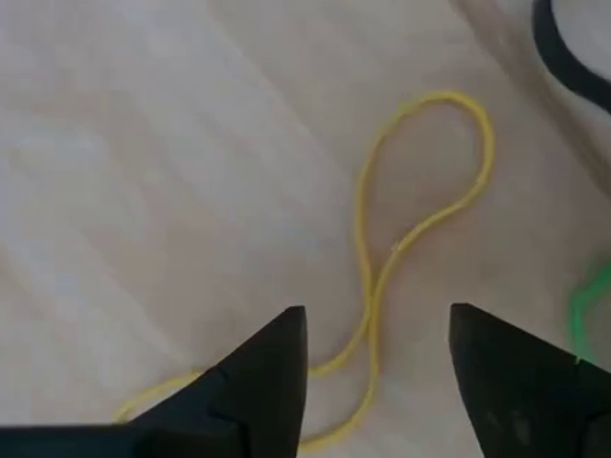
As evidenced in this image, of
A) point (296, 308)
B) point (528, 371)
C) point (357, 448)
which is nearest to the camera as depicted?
point (528, 371)

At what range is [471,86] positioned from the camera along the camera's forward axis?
4.48 inches

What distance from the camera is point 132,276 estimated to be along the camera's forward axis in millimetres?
136

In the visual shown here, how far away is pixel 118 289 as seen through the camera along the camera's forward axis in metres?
0.137

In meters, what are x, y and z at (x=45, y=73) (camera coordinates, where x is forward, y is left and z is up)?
(0.137, 0.074, 0.044)

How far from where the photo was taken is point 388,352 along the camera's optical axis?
122 mm

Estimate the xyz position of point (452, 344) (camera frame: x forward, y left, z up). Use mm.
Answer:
(102, -33, -26)

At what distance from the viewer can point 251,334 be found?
13.0cm

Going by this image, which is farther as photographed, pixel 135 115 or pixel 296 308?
pixel 135 115

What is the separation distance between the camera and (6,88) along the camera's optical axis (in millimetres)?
140

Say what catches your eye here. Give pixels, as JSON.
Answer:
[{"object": "thin yellow rubber band", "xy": [408, 226]}]

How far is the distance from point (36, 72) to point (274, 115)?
71 millimetres

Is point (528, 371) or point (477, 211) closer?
point (528, 371)

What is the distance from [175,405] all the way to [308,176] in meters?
0.074

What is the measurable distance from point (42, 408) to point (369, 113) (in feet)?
0.430

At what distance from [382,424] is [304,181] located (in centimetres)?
6.9

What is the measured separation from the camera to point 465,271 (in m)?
0.117

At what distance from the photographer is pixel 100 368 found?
0.457 feet
